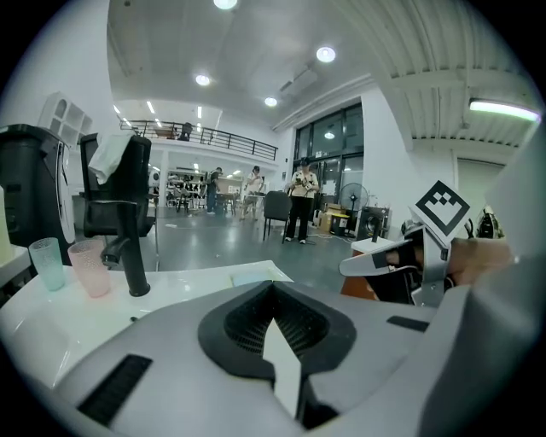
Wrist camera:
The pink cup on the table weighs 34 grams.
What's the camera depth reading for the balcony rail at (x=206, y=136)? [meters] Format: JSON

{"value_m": 4.56}

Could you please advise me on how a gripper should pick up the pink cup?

Grip it gently around its sides and keep it upright in case there is something inside.

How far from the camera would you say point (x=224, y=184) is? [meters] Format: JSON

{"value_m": 5.39}

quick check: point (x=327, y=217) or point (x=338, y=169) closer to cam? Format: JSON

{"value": "point (x=327, y=217)"}

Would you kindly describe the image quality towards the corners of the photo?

The corners are dark and the edges of the scene are curved by the fisheye lens.

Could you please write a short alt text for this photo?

A wide fisheye view from a gripper shows a white table in a large, high-ceilinged room with people standing in the background.

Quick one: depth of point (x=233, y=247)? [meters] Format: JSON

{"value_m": 1.66}

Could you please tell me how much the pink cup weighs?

34 grams

